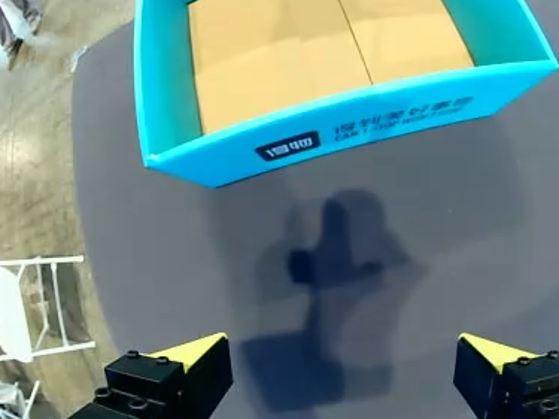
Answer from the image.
Along the camera's viewing axis, the spot at (509, 196) is 12.1 in out.
From the viewpoint of this photo, the spot at (473, 160) is 12.6 in away.
The camera depth at the spot at (395, 246) is 13.0 in.
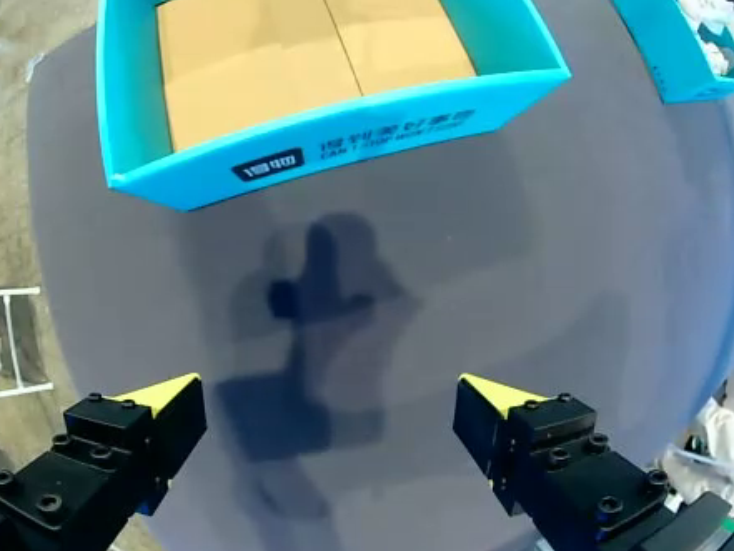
Along the camera's viewing axis, the spot at (416, 247) is 14.1 in out.
From the viewpoint of this photo, the spot at (308, 225) is 13.5 in away.
The camera depth at the spot at (348, 370) is 14.1 in.
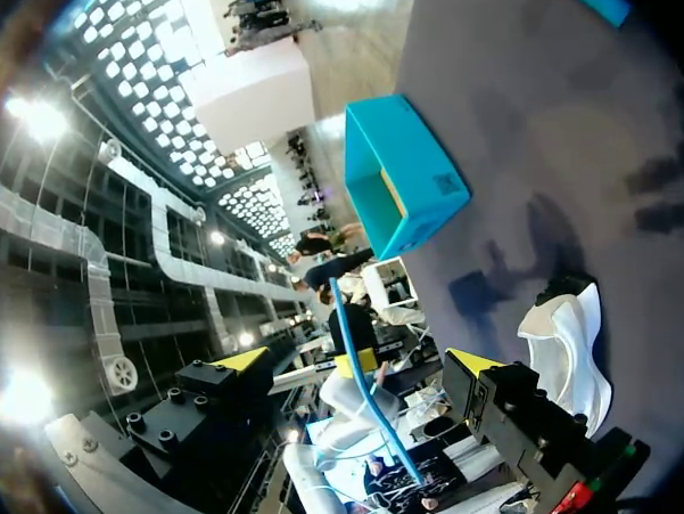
Along the camera's viewing axis, the spot at (461, 79) is 10.8 in out.
From the viewpoint of this photo, the spot at (466, 326) is 23.4 in away.
The camera depth at the spot at (380, 298) is 89.3 in.
